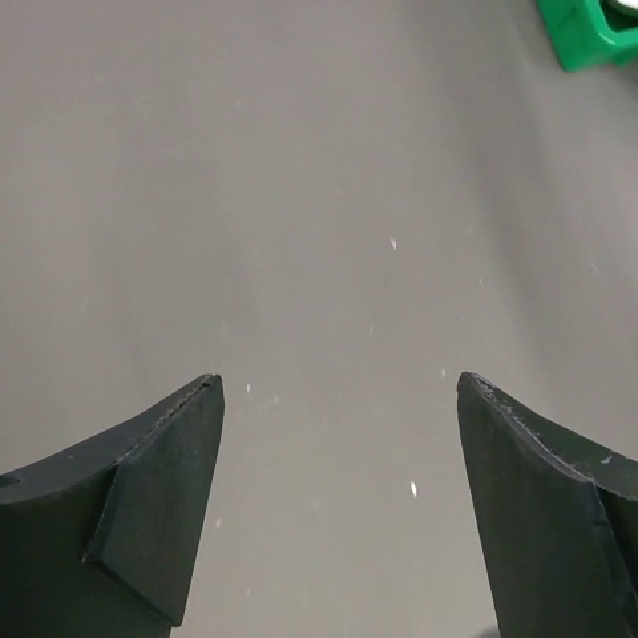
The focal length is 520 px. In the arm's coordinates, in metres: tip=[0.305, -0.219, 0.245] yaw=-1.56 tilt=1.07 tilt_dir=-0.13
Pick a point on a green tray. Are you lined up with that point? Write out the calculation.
Green tray: at (592, 32)
Where the gripper would land if it went straight down: (262, 402)
Gap right in the image ~ 0.248 m
Gap up in the image ~ 0.292 m
Image right, in the arm's axes = (cos(yaw), sin(yaw)) = (cos(-1.56), sin(-1.56)) = (0.011, -1.000)
Image up, in the arm's axes = (-sin(yaw), cos(yaw)) = (1.000, 0.011)
Move = gap right * image right + gap up * image up = 0.248 * (0.011, -1.000) + 0.292 * (1.000, 0.011) = (0.295, -0.245) m
Goal = tip + move = (0.305, -0.219) + (0.295, -0.245) = (0.600, -0.464) m
Distance to move = sqrt(0.295**2 + (-0.245)**2) = 0.383 m
Lined up (within 0.02 m)? 0.383 >= 0.02, so no
